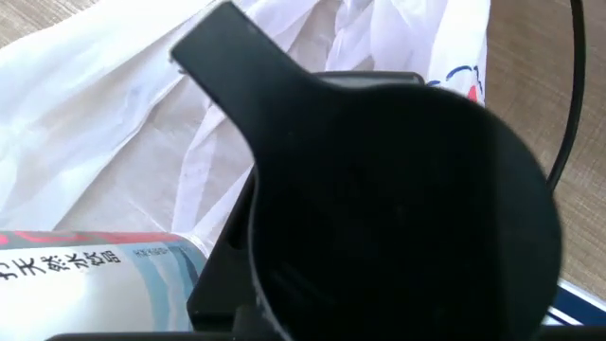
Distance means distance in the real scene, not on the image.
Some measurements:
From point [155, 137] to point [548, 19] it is 264 mm.
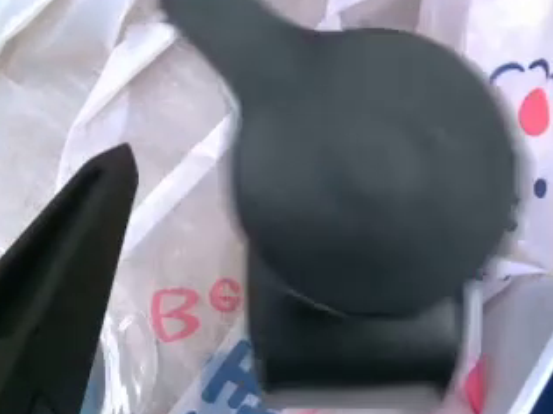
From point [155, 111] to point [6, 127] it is 50 mm.
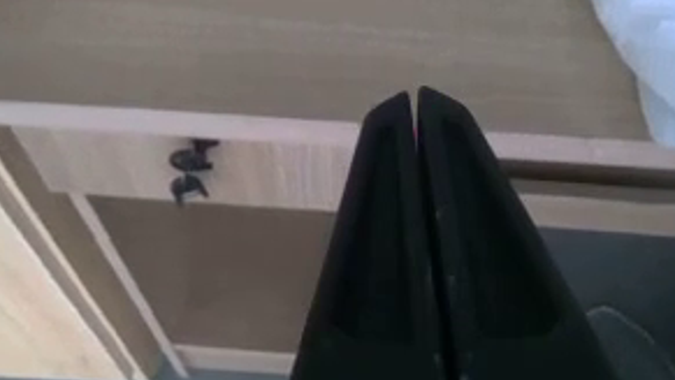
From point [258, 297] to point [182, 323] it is 101 mm.
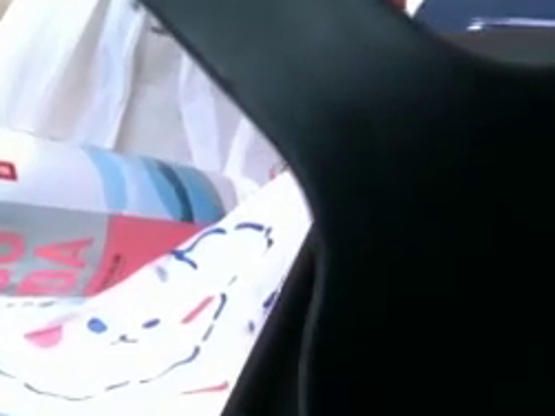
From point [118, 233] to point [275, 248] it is 51 mm.
